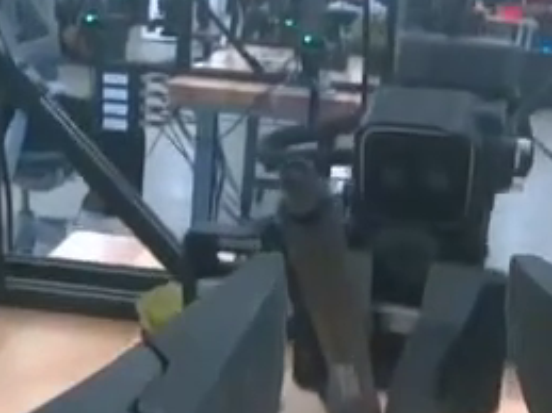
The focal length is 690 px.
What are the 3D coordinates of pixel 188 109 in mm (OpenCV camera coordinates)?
(-240, -272, 1948)

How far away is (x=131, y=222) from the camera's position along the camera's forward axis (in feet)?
1.98

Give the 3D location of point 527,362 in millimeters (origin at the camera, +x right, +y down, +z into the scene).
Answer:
(35, 22, 94)

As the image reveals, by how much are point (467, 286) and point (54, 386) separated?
0.39 m

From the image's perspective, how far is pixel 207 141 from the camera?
6.478 feet

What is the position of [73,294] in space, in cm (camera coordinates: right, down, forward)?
(-18.1, 7.9, 64.0)

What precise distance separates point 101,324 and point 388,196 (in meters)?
0.42

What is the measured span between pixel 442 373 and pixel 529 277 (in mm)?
126

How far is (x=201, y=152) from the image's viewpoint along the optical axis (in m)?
1.99

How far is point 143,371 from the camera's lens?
0.07m

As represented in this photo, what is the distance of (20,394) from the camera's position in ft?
1.71

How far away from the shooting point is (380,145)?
0.858 feet

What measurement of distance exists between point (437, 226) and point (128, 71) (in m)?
1.80

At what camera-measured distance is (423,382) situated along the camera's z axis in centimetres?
20.4

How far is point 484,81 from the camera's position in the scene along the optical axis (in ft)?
1.02

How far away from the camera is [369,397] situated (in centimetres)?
19.9

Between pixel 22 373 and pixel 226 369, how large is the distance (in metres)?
0.52
